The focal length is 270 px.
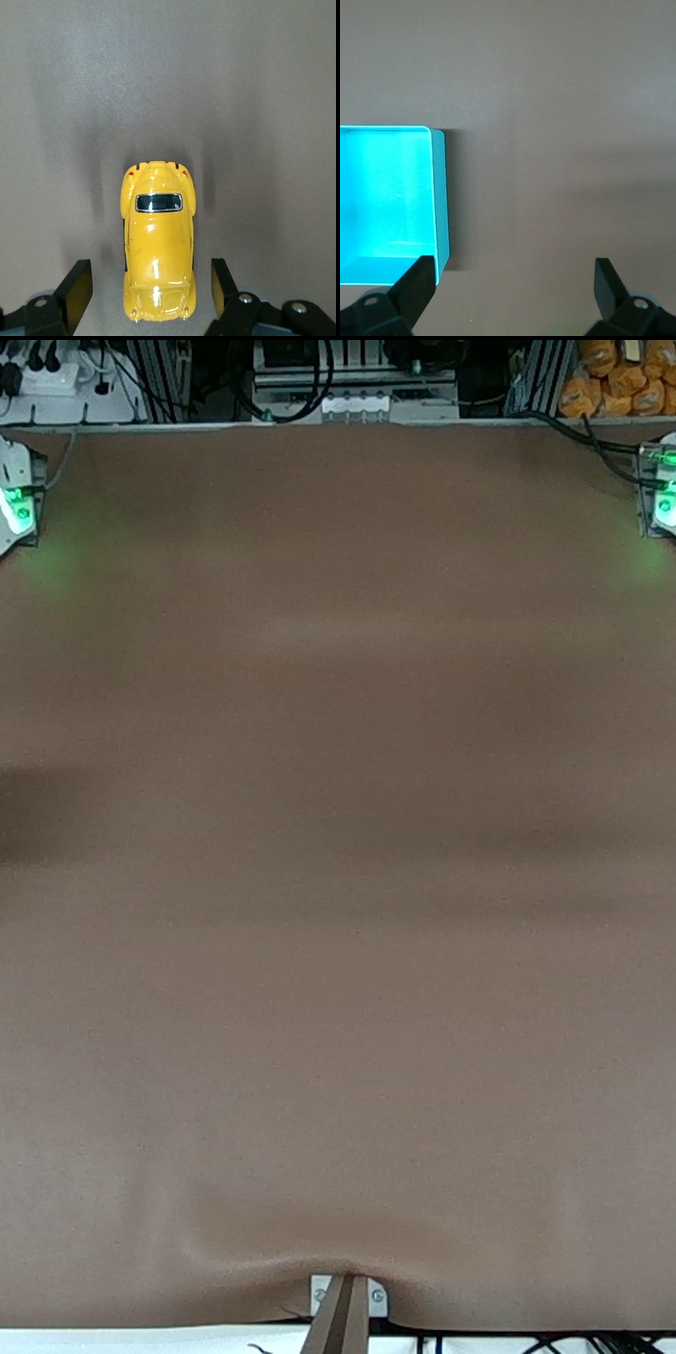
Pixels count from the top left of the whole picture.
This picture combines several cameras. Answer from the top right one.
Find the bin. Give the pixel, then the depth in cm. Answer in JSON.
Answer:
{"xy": [443, 203], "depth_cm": 60.6}

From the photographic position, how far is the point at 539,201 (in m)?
0.611

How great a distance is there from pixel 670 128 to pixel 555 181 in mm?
274

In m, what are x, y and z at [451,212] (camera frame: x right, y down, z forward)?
(-0.128, 0.102, 0.636)

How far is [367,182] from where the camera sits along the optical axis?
0.649 m

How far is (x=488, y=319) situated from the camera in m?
0.671

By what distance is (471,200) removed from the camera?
62.7 centimetres

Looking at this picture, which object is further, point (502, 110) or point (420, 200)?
point (420, 200)

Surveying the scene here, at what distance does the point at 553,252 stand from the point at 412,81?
1.621 ft

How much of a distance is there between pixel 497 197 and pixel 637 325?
0.536 metres

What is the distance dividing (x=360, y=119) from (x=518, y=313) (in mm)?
581

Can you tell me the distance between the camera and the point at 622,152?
57.5 cm

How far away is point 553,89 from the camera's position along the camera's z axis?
22.44 inches

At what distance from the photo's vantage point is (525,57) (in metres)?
0.566

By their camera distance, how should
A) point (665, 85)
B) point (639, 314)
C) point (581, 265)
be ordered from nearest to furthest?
point (639, 314)
point (665, 85)
point (581, 265)

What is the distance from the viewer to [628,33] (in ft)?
1.760

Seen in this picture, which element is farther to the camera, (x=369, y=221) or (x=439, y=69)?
(x=369, y=221)

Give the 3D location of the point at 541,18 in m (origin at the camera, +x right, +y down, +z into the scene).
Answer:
(0.068, -0.306, 0.551)
